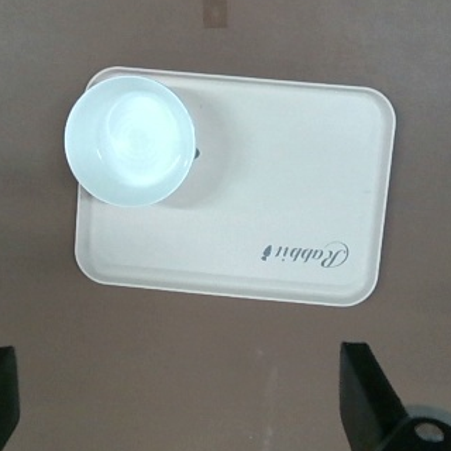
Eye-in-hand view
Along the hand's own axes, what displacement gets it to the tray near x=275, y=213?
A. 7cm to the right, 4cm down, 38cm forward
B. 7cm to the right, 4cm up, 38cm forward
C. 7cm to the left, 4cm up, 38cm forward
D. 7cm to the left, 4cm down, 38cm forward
A
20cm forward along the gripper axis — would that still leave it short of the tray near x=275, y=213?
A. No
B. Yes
B
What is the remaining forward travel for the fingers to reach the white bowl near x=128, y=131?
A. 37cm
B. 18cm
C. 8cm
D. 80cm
A
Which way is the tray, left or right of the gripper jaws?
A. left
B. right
B
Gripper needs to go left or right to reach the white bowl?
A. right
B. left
B
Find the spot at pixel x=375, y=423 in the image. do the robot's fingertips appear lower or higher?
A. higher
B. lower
A
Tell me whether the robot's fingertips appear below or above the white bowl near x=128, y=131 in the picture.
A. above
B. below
B
